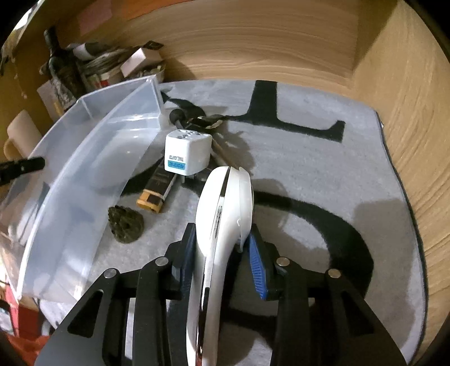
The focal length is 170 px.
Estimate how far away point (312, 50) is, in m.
0.233
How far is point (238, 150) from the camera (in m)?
0.184
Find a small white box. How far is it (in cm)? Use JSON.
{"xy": [188, 149], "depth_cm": 12.8}
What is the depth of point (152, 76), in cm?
16.6
